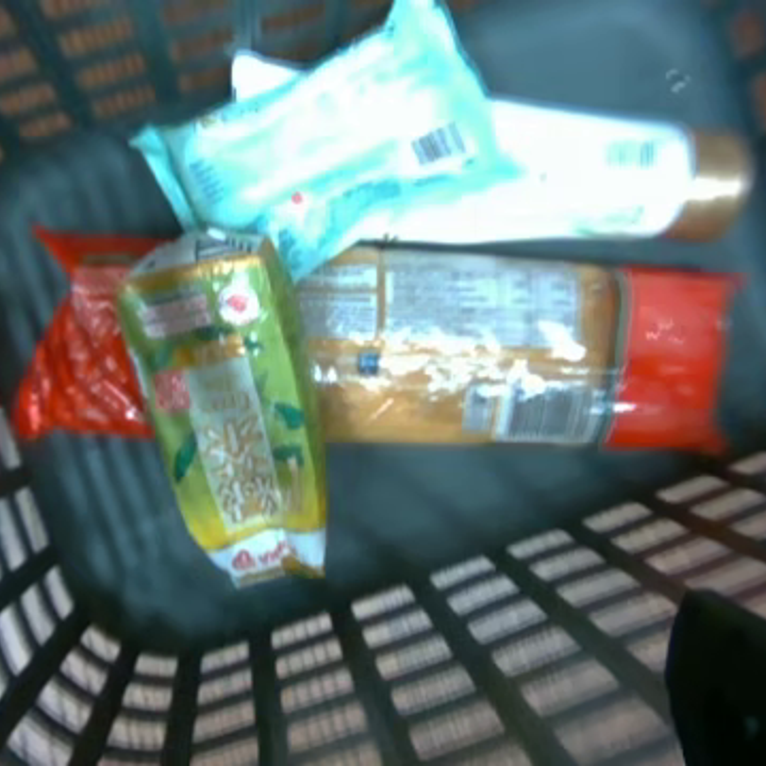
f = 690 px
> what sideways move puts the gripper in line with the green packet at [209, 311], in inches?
Roughly 1.1 in left.
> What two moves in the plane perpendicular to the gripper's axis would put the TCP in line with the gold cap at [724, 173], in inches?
Aligning the claw with the gold cap at [724, 173] in the gripper's frame takes 6.9 in right and 1.0 in up.
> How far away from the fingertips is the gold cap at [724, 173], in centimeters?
The fingertips are 28.2 cm from the gold cap at [724, 173].
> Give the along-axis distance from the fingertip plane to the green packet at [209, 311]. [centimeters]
About 15.2 cm.
